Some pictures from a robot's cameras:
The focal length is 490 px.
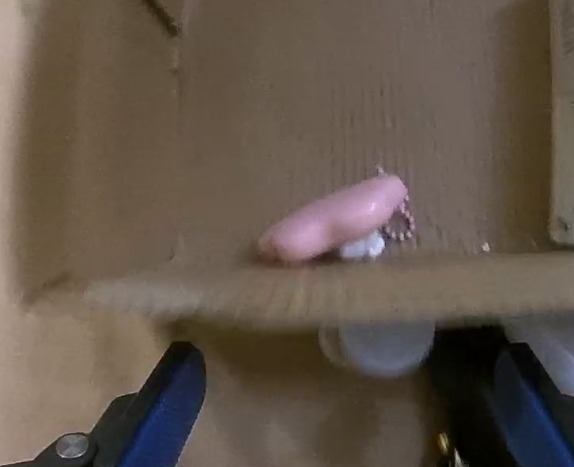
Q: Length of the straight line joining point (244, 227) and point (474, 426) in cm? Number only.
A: 10.9
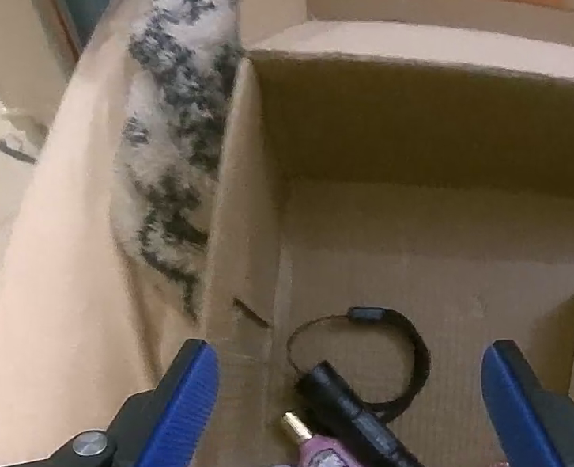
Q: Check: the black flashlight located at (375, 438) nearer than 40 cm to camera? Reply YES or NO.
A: YES
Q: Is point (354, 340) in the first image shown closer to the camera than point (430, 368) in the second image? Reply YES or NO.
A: YES
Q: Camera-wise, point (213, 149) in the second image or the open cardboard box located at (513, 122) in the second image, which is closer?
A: open cardboard box located at (513, 122) in the second image
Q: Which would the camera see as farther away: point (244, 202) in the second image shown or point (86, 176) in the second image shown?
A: point (86, 176) in the second image shown
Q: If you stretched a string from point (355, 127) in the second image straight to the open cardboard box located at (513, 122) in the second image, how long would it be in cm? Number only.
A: 6.7
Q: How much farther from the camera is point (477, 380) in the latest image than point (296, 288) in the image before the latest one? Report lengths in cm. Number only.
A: 10.8
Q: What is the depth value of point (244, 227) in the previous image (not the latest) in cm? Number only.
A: 18.4
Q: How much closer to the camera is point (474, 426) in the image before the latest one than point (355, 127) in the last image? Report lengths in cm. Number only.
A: 5.8
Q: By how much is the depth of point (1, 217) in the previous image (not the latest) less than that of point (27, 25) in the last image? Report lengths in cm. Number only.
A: 47.4
